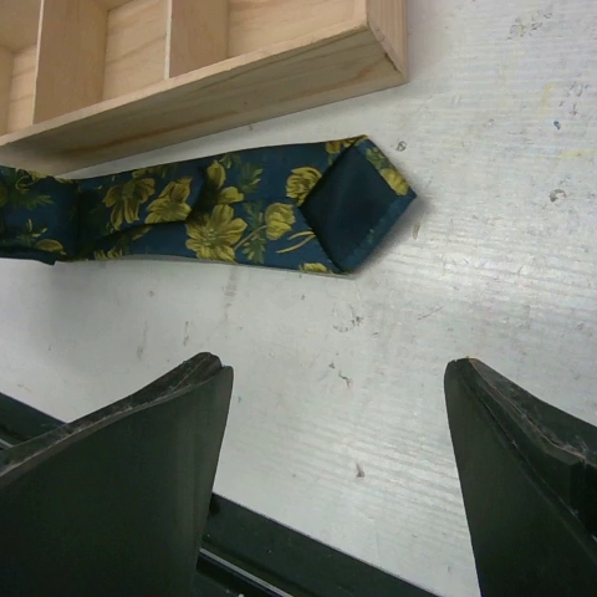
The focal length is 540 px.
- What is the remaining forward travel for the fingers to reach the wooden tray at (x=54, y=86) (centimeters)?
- The wooden tray at (x=54, y=86) is 23.5 centimeters ahead.
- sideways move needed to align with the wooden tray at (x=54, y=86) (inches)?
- 7.1 inches to the left.
